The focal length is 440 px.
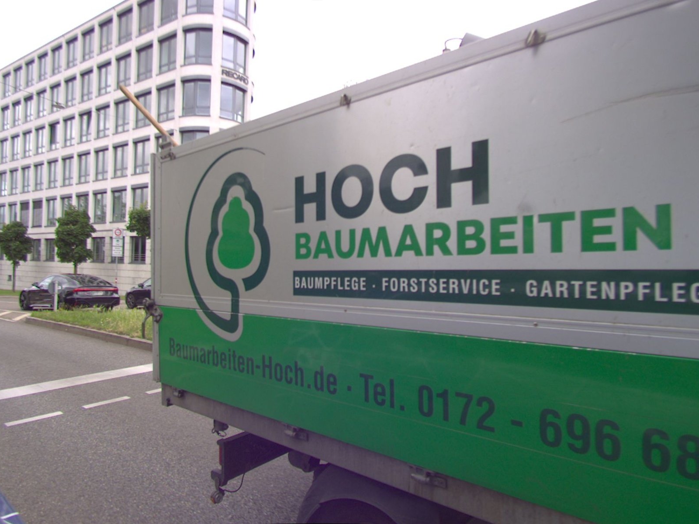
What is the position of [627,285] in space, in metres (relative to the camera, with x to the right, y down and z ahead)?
(0.66, 0.05, 1.08)

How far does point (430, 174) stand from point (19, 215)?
52.2 metres

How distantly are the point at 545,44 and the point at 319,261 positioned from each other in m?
0.91

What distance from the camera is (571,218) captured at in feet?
3.77

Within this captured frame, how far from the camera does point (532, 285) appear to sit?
48.5 inches

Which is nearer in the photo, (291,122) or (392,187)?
(392,187)

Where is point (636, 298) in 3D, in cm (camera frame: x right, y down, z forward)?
(72, 9, 115)

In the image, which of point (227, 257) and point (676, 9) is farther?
point (227, 257)

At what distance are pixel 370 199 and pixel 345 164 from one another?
6.8 inches

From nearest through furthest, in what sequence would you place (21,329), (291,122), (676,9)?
(676,9) < (291,122) < (21,329)

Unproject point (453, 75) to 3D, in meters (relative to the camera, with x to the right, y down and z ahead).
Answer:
(0.30, -0.53, 1.29)

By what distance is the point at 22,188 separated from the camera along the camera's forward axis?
4148cm

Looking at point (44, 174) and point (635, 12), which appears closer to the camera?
point (635, 12)

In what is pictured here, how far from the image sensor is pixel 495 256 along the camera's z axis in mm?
1297

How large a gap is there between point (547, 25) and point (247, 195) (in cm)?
132

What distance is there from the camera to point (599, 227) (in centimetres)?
116

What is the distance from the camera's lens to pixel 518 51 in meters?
1.24

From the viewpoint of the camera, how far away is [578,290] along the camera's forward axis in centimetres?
120

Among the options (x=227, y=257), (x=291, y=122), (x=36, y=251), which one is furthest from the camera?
(x=36, y=251)

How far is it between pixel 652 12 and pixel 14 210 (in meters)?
55.4

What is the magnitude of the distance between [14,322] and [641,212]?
1531 centimetres

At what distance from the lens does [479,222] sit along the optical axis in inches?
49.3

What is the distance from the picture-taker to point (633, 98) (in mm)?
1069
